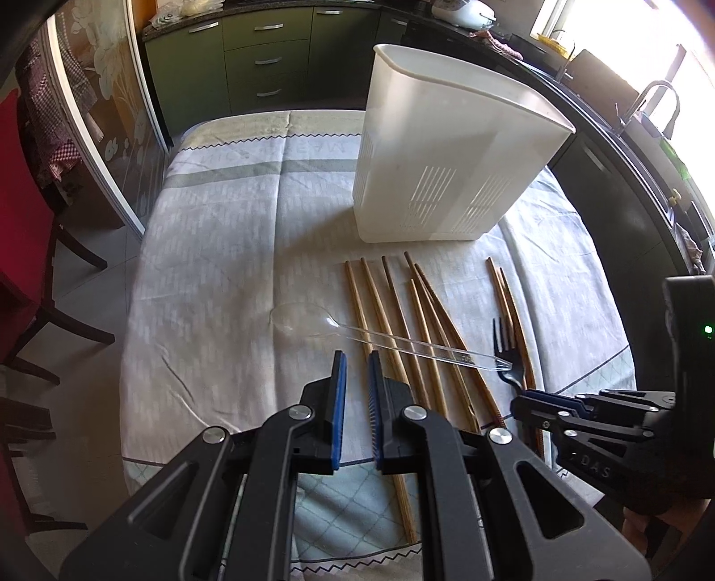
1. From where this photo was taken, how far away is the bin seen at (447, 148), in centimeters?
approximately 14 cm
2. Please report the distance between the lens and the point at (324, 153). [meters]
approximately 0.29 m
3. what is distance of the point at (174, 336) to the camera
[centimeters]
approximately 18 cm
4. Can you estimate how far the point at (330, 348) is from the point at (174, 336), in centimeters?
approximately 13 cm
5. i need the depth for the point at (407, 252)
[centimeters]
approximately 24 cm
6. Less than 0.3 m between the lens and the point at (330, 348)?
yes
